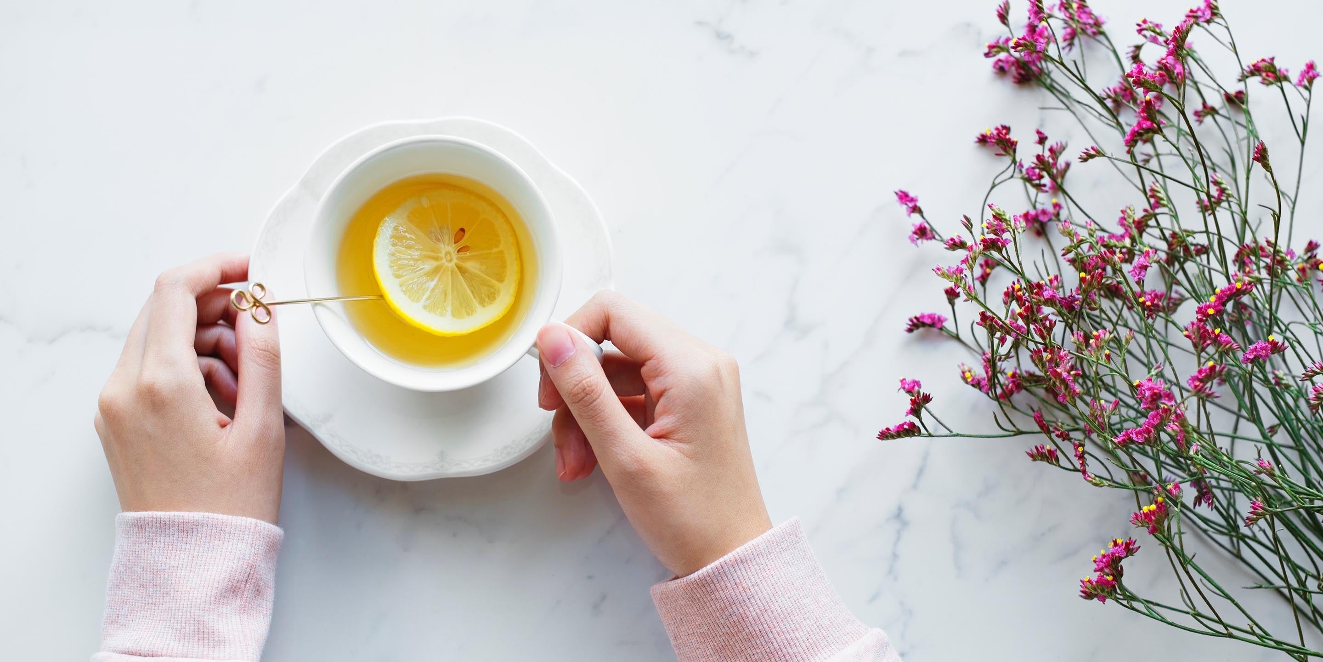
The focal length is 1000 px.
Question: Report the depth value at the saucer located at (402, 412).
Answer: Depth: 395 mm.

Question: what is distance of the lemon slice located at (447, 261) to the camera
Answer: I'd estimate 397 mm.

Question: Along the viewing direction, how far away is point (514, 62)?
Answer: About 438 mm from the camera.

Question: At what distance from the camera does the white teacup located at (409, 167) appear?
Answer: It's roughly 379 mm from the lens.

